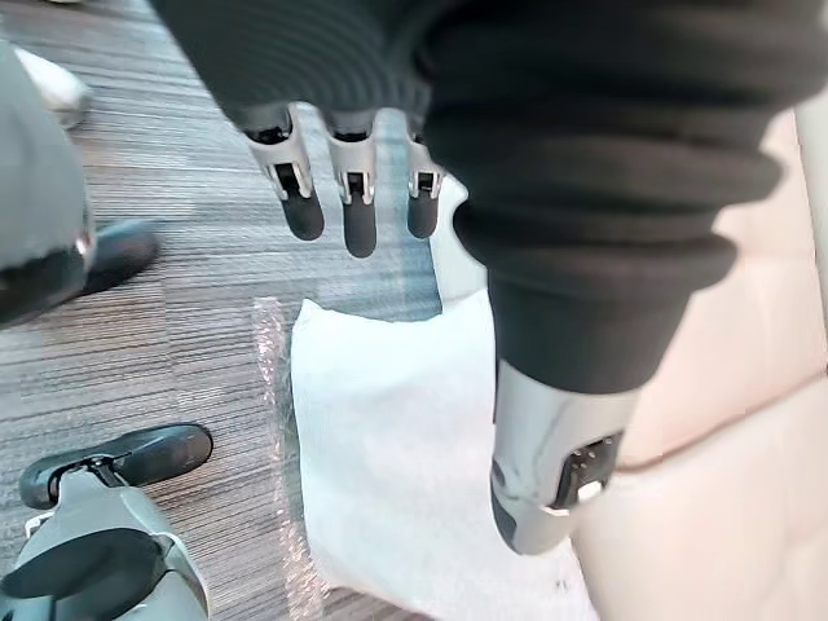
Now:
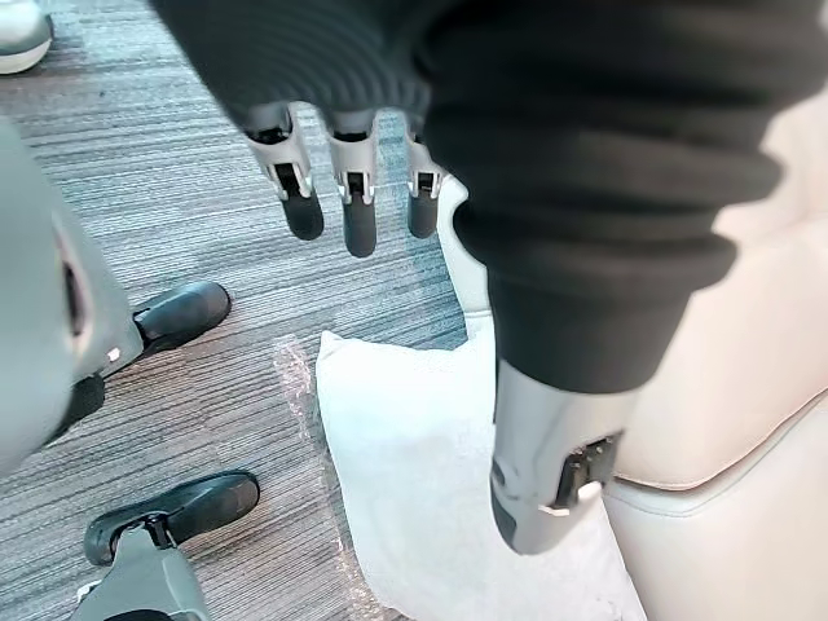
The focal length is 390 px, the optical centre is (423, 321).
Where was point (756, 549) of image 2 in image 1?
[685, 523]
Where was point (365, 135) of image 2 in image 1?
on the gripper
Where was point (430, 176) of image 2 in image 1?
on the gripper
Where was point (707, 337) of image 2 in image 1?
hidden
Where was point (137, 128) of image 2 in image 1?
[165, 78]
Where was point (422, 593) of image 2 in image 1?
[370, 553]
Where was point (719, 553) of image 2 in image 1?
[654, 523]
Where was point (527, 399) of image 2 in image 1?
on the gripper
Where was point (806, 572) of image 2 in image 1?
[729, 555]
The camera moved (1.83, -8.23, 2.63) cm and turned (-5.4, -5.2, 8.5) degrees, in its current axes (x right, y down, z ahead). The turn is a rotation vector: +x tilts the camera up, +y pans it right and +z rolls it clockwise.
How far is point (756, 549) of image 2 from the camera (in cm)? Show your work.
Same point in image 1: (685, 523)
Lens distortion: small
Without the rotation = (685, 523) rotated by (5.4, 5.2, -8.5) degrees = (754, 447)
Parallax in y = 447 − 549 = -102 px
Pixels from centre = 447 − 321 = 126 px
Depth = (focal length × move down − pixels from centre × move ahead) / parallax = (390 × (-8.23) − 126 × 2.63) / (-102) = (-3209.7 − 331.38) / (-102) = -3541.08 / (-102) = 34.7 cm
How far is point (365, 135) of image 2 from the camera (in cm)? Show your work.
Same point in image 1: it moves with the camera, so can't triangulate
Depth ≈ 13.6 cm
